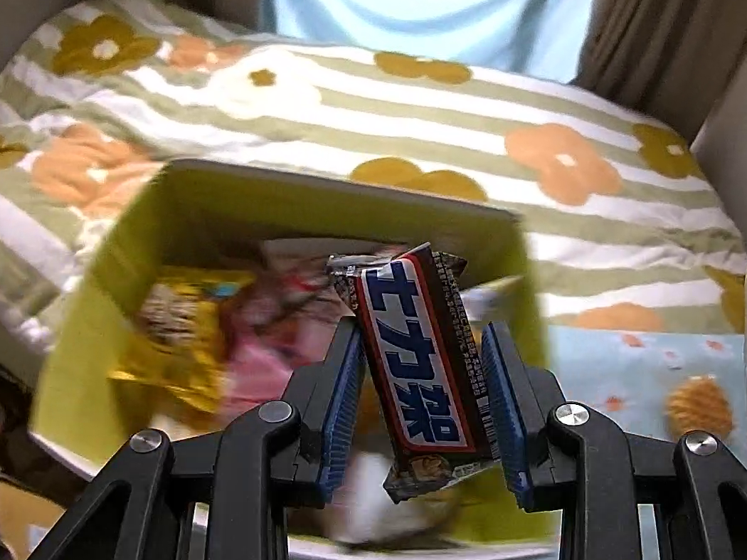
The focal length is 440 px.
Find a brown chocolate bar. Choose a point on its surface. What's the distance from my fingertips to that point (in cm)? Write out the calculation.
Where the fingertips would meet: at (423, 337), depth ≈ 13.1 cm
Brown chocolate bar: at (422, 355), depth ≈ 11.6 cm
Ahead = object depth − fingertip depth = 11.6 − 13.1 = -1.5 cm
Right of the fingertips ≈ 0.0 cm
Down from the fingertips ≈ 0.1 cm
Total distance = √(ahead² + right² + down²) = √((-1.5)² + 0.0² + 0.1²) = 1.5 cm
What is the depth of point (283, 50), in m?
1.158
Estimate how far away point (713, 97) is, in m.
1.281
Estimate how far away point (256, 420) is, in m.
0.073
